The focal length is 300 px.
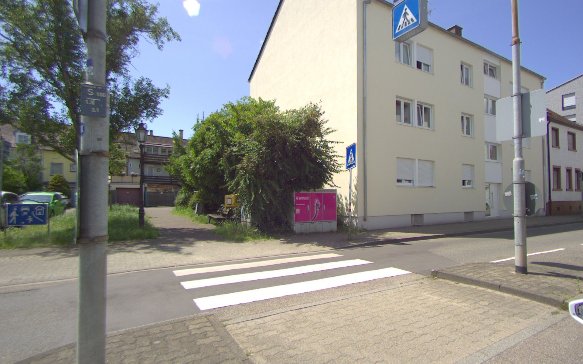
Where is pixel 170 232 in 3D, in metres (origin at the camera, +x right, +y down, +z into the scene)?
(-4.41, 1.67, 10.70)

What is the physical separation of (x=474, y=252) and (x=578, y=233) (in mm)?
7276

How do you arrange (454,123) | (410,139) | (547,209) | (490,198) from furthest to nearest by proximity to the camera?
(547,209) > (490,198) > (454,123) > (410,139)

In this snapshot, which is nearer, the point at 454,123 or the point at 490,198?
the point at 454,123

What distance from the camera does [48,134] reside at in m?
10.9

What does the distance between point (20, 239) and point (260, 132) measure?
754 centimetres

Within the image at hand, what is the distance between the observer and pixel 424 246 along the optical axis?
8.53 m

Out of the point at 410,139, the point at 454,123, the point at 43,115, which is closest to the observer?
the point at 43,115

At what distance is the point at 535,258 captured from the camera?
6719 millimetres

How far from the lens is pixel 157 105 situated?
41.9 feet

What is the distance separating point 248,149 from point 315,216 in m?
3.59

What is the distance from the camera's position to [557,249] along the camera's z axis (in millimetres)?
7863

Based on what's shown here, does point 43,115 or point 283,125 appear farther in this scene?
point 43,115

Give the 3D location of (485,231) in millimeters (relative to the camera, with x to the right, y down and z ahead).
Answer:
(8087, 1902, 12589)

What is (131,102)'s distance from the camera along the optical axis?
11.8 metres

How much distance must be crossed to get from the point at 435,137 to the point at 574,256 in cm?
920

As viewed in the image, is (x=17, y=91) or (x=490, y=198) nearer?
(x=17, y=91)

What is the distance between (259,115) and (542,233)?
38.5 feet

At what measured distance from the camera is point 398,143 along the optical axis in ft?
45.4

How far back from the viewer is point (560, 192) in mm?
23449

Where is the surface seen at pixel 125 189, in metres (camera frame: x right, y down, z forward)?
(-18.37, 0.58, 32.71)

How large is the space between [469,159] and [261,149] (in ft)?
42.6

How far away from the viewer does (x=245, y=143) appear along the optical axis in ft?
35.4
